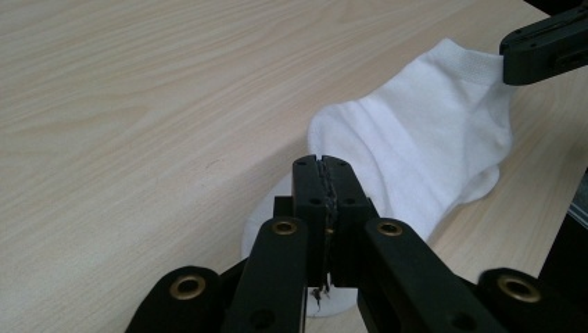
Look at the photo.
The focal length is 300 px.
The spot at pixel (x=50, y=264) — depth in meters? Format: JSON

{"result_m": 0.136}

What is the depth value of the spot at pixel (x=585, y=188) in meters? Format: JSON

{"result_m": 0.241}

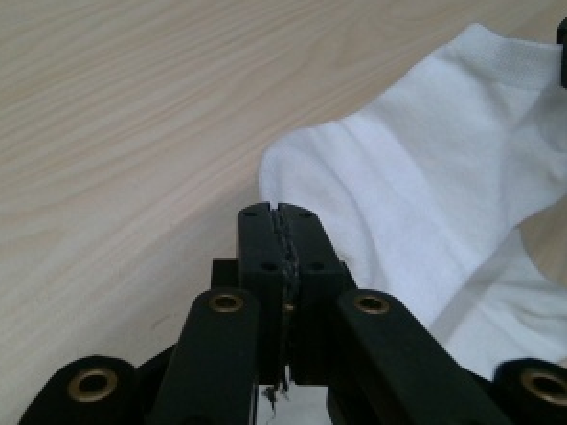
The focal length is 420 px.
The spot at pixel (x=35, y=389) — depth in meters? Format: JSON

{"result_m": 0.137}

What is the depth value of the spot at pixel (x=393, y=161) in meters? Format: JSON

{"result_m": 0.171}

